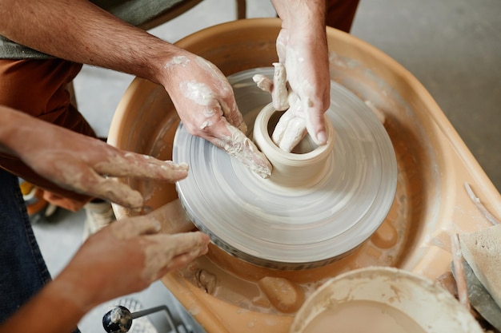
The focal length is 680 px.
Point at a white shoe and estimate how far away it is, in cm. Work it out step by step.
Location: (97, 217)
Edges: (83, 239), (108, 201)
Size in pixels = sqrt((108 - 83)**2 + (239 - 201)**2) = 45 px
Actual size ~ 8.5 cm
Depth = focal length * actual size / size in pixels = 680 * 8.5 / 45 = 128.4 cm
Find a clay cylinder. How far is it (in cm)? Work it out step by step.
Location: (296, 160)
Edges: (254, 124), (324, 176)
Size in pixels = sqrt((324 - 254)**2 + (176 - 124)**2) = 87 px
Actual size ~ 12.5 cm
Depth = focal length * actual size / size in pixels = 680 * 12.5 / 87 = 97.7 cm
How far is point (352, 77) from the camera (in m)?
1.18
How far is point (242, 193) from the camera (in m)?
0.98
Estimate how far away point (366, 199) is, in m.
1.00
